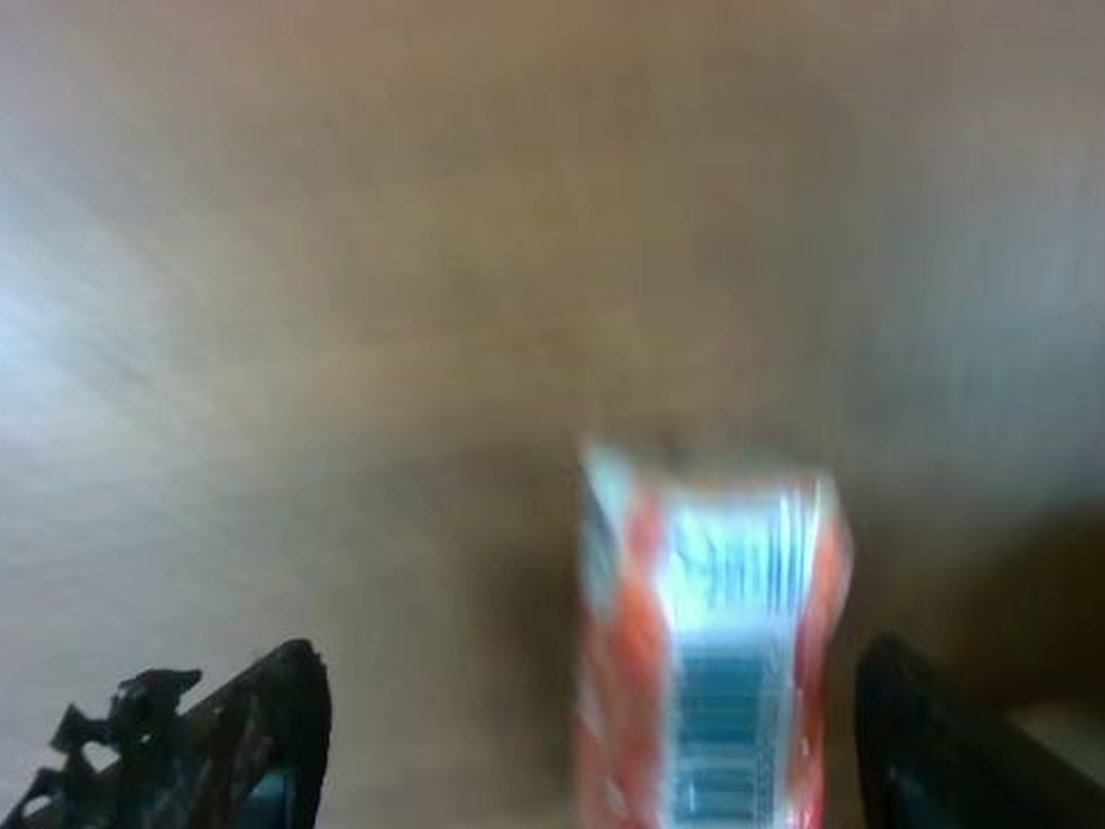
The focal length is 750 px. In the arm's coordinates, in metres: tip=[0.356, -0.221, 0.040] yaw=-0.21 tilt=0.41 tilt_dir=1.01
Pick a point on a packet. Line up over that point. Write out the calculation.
Packet: at (717, 542)
Spot straight below the gripper: (554, 576)
Gap right in the picture ≈ 0.014 m
Gap up in the picture ≈ 0.019 m
Picture right, in the arm's axes = (cos(yaw), sin(yaw)) = (cos(-0.21), sin(-0.21)) = (0.978, -0.208)
Picture up, in the arm's axes = (-sin(yaw), cos(yaw)) = (0.208, 0.978)
Move = gap right × picture right + gap up × picture up = 0.014 × (0.978, -0.208) + 0.019 × (0.208, 0.978) = (0.018, 0.016) m
Target = tip + move = (0.356, -0.221) + (0.018, 0.016) = (0.374, -0.205) m
Length of the move = √(0.018² + 0.016²) = 0.024 m
Lined up before the move (within 0.02 m)? 0.024 ≥ 0.02, so no
